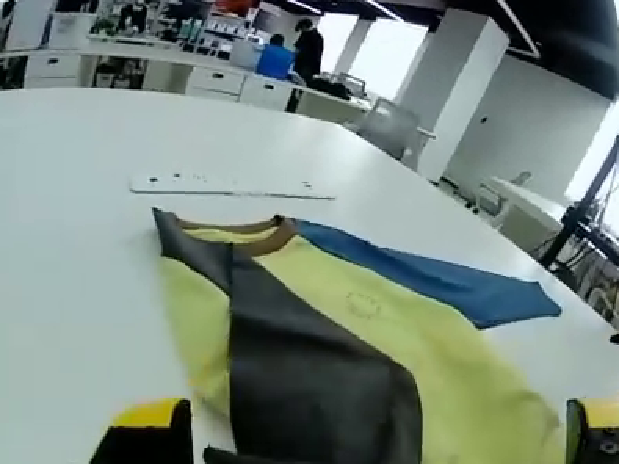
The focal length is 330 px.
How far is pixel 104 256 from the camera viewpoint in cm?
23.4

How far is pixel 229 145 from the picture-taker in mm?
558

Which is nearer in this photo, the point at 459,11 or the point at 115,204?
the point at 115,204

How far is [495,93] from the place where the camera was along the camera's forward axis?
4216mm

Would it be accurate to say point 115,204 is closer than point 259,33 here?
Yes

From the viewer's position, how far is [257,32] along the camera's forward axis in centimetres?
450.1

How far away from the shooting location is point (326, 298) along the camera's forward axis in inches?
10.72

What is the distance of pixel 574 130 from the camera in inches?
132.30

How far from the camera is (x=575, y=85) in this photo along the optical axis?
10.598ft

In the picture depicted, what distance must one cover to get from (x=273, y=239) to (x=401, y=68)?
5583 mm

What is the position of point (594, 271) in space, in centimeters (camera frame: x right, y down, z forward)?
(164.7, 19.7, 138.8)

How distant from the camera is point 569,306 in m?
0.462

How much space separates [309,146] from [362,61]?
5.711 m

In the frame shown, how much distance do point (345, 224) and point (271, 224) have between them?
0.116 m

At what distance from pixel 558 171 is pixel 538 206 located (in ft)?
8.977

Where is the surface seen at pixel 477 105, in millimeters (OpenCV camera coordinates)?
(2276, -1867, 4021)

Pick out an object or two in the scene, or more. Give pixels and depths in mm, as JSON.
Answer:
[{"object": "dark sleeve", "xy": [314, 430], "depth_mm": 132}, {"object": "garment", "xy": [345, 367], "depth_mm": 184}]

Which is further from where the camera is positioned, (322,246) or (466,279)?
(466,279)
